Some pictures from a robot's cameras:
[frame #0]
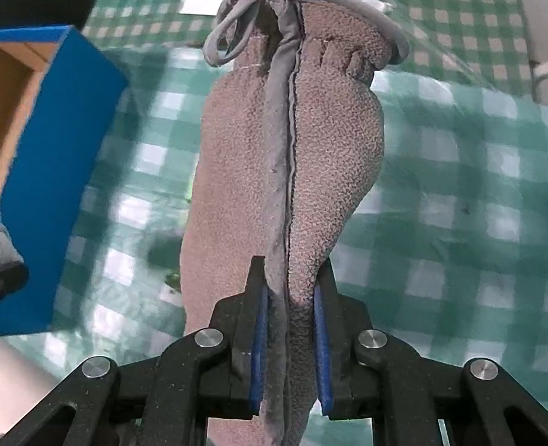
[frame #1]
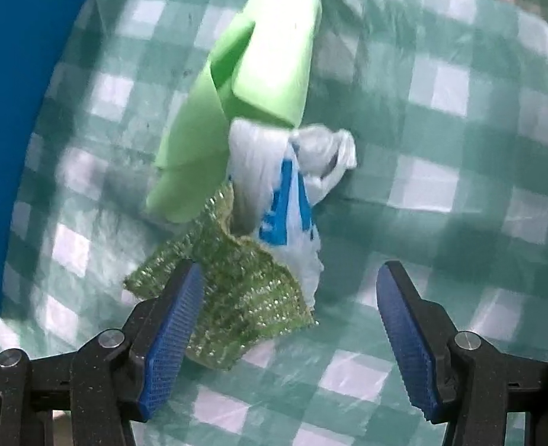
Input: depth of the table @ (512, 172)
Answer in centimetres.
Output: 17.5
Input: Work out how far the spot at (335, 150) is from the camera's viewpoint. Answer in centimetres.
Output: 17.6
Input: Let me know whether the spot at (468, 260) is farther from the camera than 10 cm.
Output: Yes.
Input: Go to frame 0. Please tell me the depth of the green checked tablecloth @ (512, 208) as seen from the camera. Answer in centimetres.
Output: 27.6
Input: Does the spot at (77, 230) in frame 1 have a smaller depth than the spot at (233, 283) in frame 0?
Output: No.
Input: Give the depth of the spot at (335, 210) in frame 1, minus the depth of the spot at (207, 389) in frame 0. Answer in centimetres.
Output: 12.6
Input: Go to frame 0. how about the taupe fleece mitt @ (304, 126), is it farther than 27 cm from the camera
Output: No.
